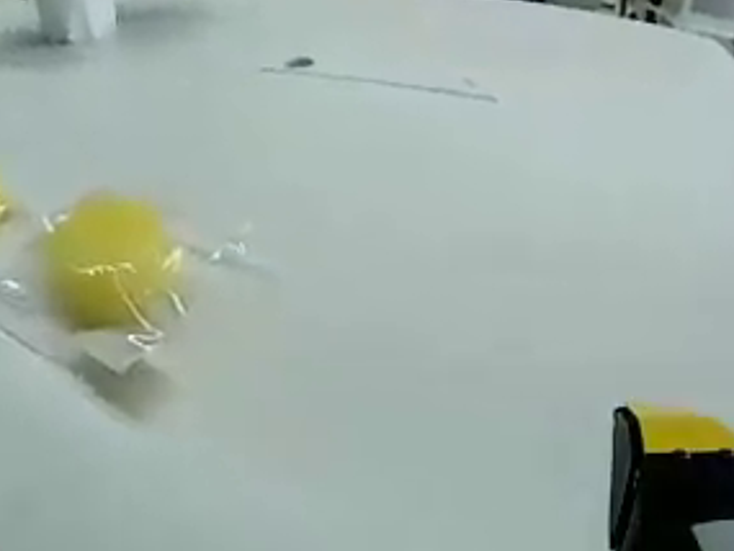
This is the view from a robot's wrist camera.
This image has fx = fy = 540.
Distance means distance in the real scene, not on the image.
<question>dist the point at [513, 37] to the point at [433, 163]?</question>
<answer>About 0.44 m.</answer>
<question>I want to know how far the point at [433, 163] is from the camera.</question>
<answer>About 0.43 m.</answer>
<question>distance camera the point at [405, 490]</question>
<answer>About 0.22 m.</answer>
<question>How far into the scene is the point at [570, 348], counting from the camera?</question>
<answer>About 0.28 m.</answer>
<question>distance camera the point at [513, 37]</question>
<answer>About 0.75 m.</answer>
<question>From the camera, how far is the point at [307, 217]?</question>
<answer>About 0.37 m.</answer>
